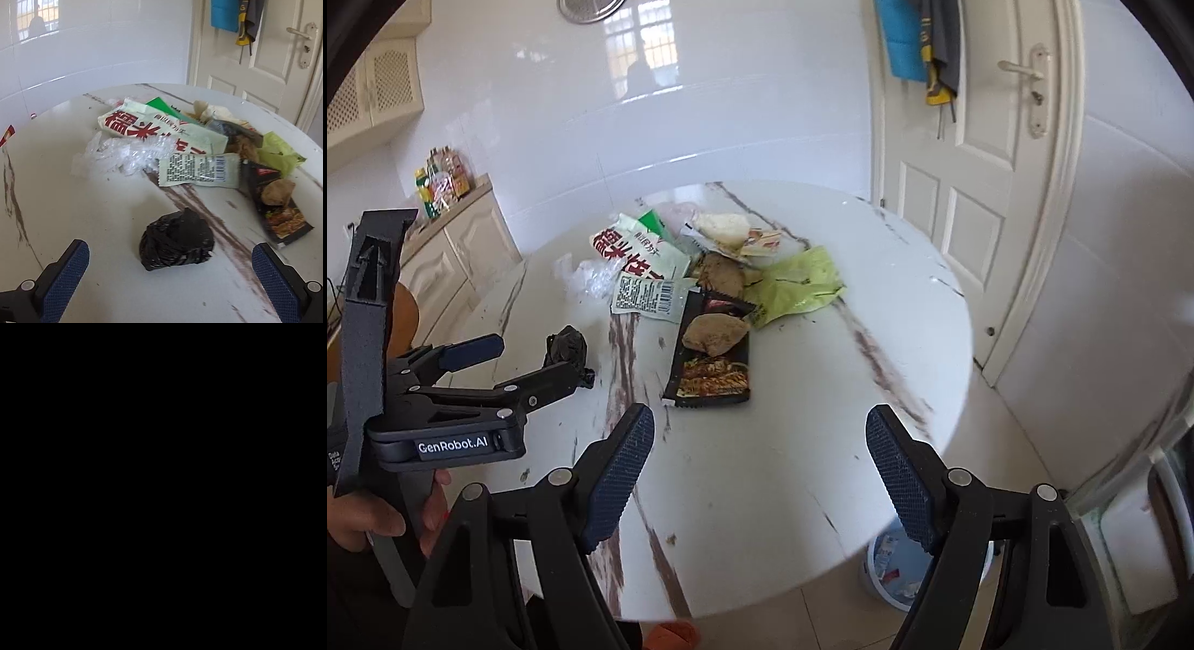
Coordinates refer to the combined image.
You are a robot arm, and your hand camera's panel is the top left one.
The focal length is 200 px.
Report the depth difference of the spot at pixel (x=58, y=158) with respect to the round white marble-veined table at pixel (x=47, y=187).
Answer: 47 mm
Next: the spot at pixel (x=123, y=58) or the spot at pixel (x=249, y=221), which is closer to the camera?
Answer: The spot at pixel (x=249, y=221)
In this picture, how far from the camera is the spot at pixel (x=131, y=219)?
Answer: 188 mm
Let me know the depth of the spot at pixel (x=271, y=88).
Answer: 952 mm
Give me the direct distance from the round white marble-veined table at pixel (x=47, y=187) to the spot at pixel (x=271, y=88).
Answer: 1126 mm
please estimate depth for the spot at pixel (x=117, y=18)
Answer: 1029 mm
